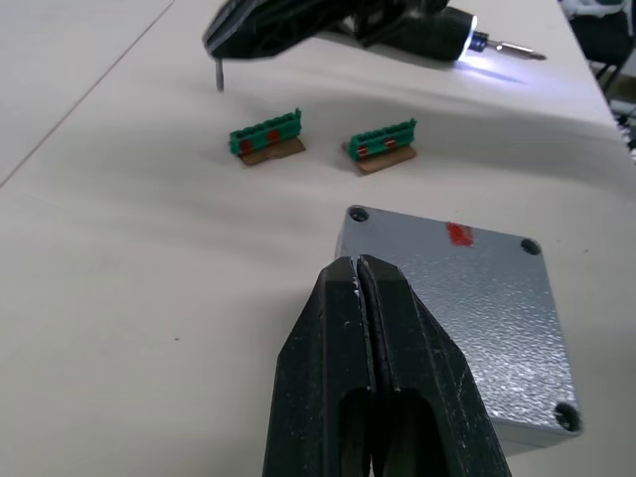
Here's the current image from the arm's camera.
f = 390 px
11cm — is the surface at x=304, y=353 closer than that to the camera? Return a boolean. True
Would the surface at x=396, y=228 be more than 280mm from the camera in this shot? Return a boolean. False
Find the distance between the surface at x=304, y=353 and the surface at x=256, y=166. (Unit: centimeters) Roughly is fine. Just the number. 17
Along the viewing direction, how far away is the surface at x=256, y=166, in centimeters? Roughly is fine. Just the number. 22
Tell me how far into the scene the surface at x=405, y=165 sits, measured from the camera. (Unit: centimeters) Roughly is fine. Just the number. 24
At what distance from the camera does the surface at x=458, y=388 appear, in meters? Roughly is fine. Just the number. 0.06
